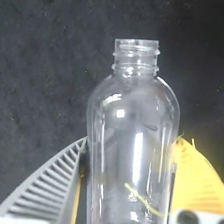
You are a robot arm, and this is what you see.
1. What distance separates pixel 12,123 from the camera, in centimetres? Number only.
22.7
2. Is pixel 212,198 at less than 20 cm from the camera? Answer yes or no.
yes
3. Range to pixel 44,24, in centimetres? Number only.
19.6
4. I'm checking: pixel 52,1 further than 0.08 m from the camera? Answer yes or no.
yes
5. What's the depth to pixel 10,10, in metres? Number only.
0.197
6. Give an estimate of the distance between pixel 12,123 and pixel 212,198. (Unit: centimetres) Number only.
18.5
